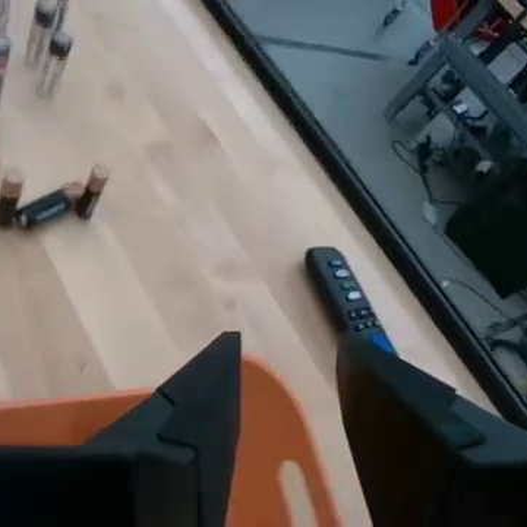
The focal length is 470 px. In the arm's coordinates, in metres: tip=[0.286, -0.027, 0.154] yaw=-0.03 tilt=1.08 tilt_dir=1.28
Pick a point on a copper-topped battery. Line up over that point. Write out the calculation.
Copper-topped battery: at (100, 176)
Where the gripper would land: (123, 494)
Offset right in the image ~ -0.050 m
Offset up in the image ~ 0.162 m
Image right, in the arm's axes = (cos(yaw), sin(yaw)) = (cos(-0.03), sin(-0.03)) = (1.000, -0.030)
Image up, in the arm's axes = (-sin(yaw), cos(yaw)) = (0.030, 1.000)
Move = offset right * image right + offset up * image up = -0.050 * (1.000, -0.030) + 0.162 * (0.030, 1.000) = (-0.045, 0.164) m
New position = tip + move = (0.286, -0.027) + (-0.045, 0.164) = (0.241, 0.137) m
Distance to move = sqrt((-0.045)**2 + 0.164**2) = 0.170 m
Lined up to begin with (within 0.02 m)? 0.170 >= 0.02, so no
